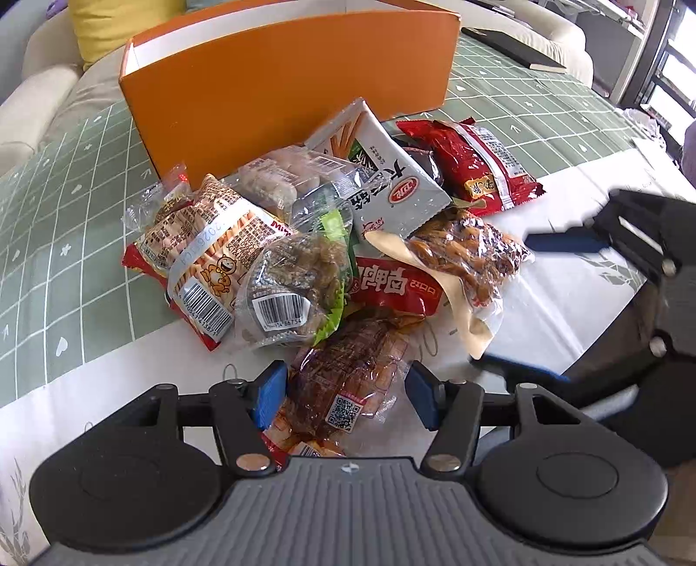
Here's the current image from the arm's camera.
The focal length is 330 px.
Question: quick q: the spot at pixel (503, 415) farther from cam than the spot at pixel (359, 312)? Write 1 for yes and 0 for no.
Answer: 0

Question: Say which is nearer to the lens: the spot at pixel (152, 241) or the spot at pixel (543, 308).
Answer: The spot at pixel (152, 241).

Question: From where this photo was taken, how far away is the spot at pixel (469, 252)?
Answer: Roughly 172 mm.

